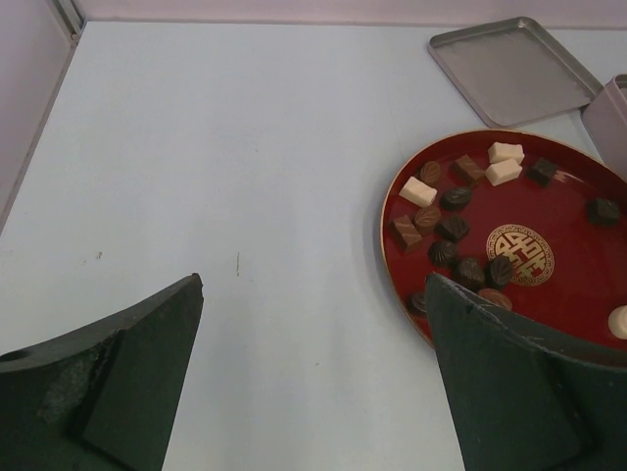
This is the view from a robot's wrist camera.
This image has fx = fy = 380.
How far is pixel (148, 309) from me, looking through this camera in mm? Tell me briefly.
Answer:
About 107 millimetres.
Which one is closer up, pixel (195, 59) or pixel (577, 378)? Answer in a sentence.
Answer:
Pixel (577, 378) is nearer the lens.
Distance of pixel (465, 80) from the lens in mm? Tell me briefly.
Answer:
Looks like 524 millimetres.
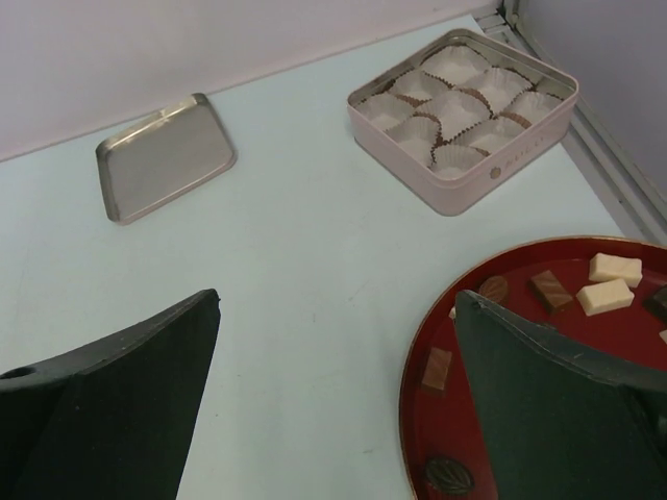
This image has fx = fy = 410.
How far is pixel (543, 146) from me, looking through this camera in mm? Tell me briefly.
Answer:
About 425 millimetres.
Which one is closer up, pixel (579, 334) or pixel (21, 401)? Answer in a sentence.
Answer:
Pixel (21, 401) is nearer the lens.
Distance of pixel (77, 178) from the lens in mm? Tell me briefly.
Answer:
Looks like 586 millimetres.
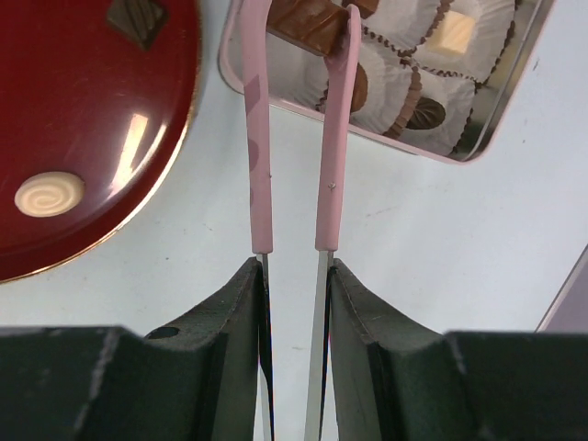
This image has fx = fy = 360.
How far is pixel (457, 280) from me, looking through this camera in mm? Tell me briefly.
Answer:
About 347 millimetres.
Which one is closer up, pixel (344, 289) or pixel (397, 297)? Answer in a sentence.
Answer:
Pixel (344, 289) is nearer the lens.
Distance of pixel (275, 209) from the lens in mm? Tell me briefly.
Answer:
Looks like 274 millimetres.
